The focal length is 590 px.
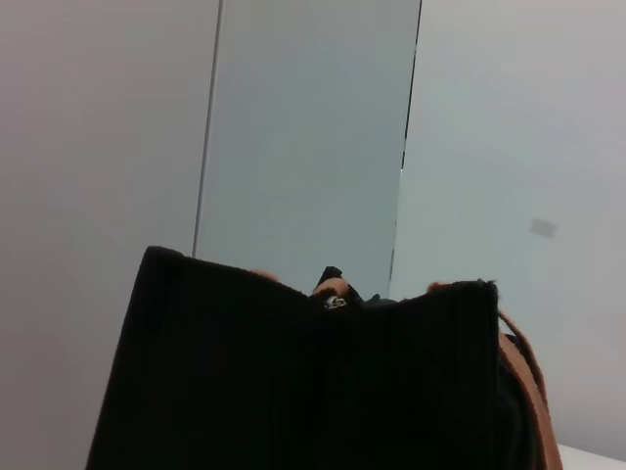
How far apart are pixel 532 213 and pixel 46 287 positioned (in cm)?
61.7

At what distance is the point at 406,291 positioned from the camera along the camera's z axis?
0.88 m

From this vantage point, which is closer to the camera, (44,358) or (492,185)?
(44,358)

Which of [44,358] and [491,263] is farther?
[491,263]

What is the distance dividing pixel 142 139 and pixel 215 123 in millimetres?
86

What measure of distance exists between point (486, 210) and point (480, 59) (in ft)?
0.70

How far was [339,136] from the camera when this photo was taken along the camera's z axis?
2.469ft

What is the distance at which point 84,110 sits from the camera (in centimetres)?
46.5

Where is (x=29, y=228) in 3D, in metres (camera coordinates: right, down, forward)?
(-0.203, -0.007, 0.441)

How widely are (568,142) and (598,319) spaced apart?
23.2 centimetres

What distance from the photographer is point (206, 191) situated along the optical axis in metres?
0.57

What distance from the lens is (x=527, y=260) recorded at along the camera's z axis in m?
0.81

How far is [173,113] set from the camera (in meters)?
0.53

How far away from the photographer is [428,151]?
2.869 ft

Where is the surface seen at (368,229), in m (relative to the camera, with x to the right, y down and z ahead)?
(0.086, -0.011, 0.832)

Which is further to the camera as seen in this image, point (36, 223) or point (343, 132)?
point (343, 132)

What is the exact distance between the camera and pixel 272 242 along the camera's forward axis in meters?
0.66

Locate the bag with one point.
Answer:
(294,393)
